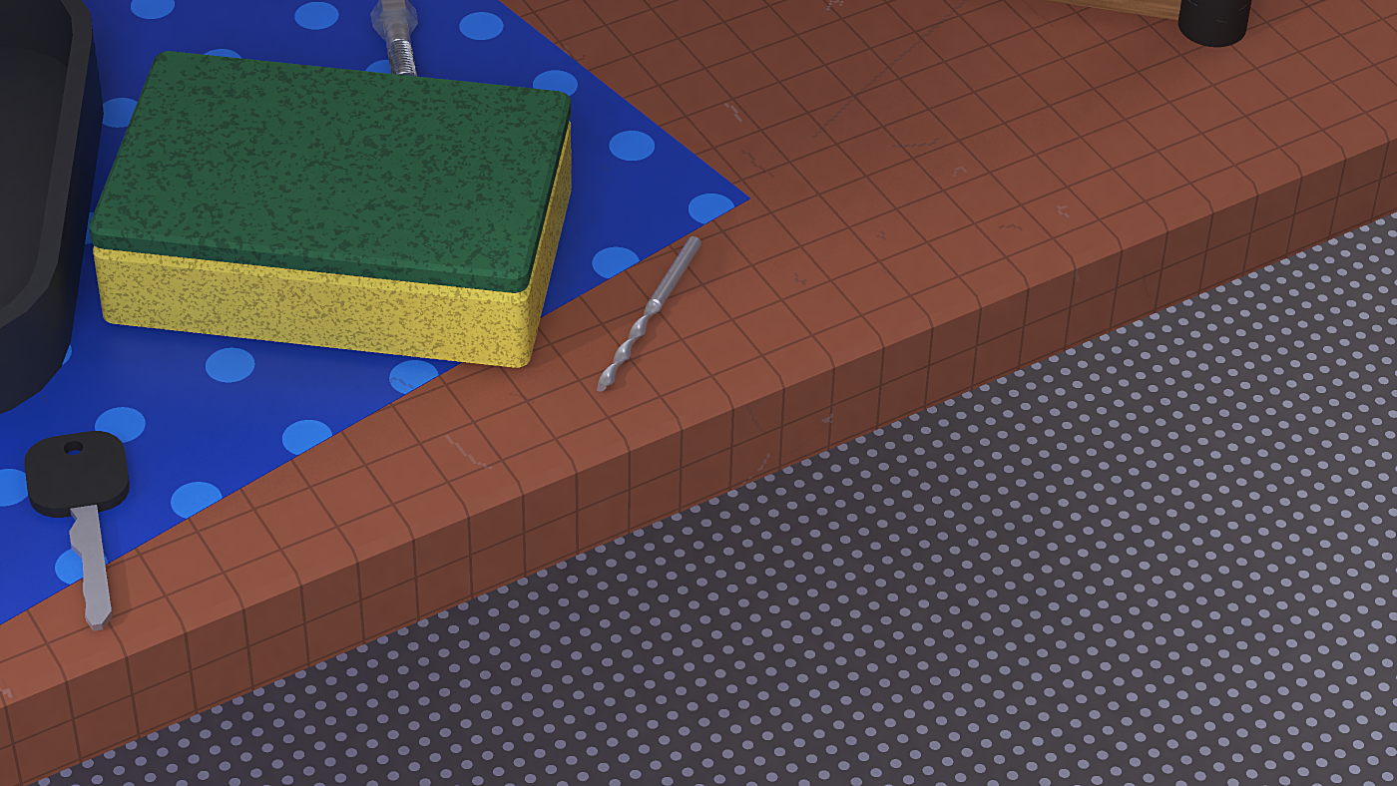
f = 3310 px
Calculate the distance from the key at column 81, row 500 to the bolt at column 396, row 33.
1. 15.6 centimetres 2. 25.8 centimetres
1. 15.6 centimetres
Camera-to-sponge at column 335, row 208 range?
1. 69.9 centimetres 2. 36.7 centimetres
1. 69.9 centimetres
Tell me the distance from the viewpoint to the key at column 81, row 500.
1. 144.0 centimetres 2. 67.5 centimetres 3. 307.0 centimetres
2. 67.5 centimetres
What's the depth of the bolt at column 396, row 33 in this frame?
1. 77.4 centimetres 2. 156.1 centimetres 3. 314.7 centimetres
1. 77.4 centimetres
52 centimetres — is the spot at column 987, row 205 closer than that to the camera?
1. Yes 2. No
2. No
